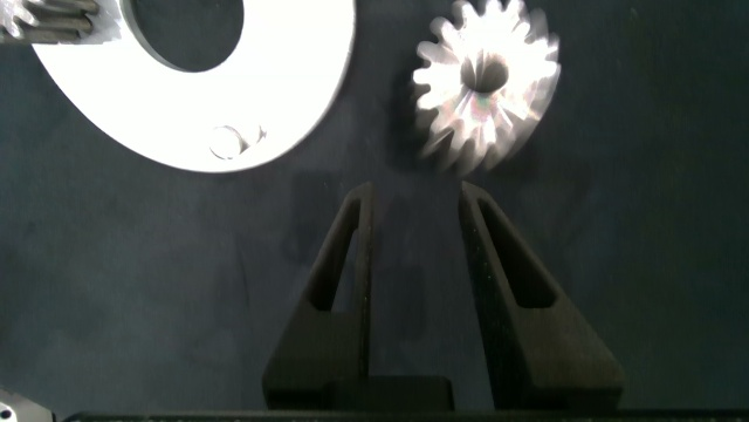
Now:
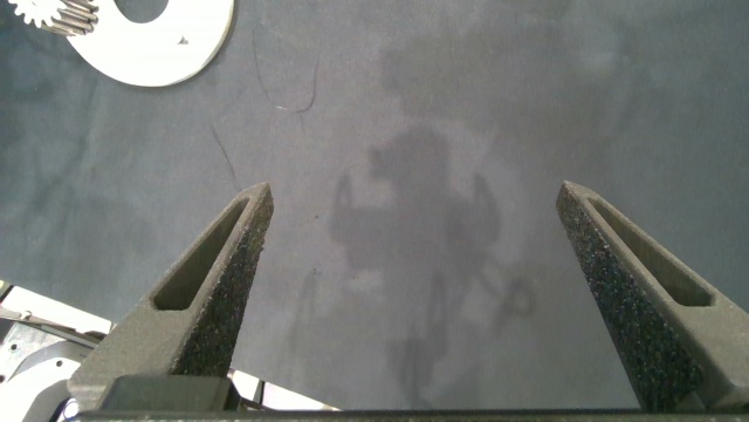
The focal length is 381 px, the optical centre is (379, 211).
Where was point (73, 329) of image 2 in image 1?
out of view
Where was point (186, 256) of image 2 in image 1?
on the gripper
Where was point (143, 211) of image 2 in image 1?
[98, 299]
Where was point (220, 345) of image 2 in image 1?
on the gripper
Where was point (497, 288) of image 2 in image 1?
out of view
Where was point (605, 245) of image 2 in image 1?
on the gripper
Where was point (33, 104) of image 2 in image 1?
out of view
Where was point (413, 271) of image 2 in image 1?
out of view
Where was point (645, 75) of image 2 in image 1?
out of view
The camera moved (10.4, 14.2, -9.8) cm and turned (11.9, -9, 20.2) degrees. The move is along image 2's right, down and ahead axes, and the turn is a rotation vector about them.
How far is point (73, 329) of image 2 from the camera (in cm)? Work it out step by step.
Match in image 1: out of view, so can't triangulate
Depth ≈ 43.8 cm
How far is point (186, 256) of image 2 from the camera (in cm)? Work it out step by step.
Match in image 1: it moves with the camera, so can't triangulate
Depth ≈ 9.2 cm
